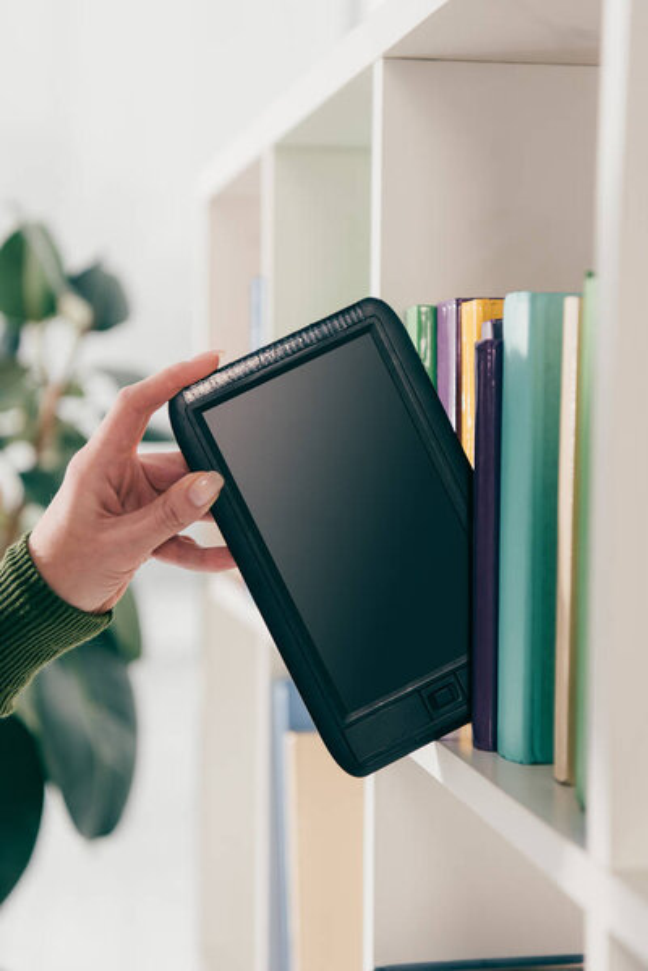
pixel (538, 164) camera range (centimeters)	90
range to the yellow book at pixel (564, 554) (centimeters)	72
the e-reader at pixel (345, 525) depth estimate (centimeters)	82
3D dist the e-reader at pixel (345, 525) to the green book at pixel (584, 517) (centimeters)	15
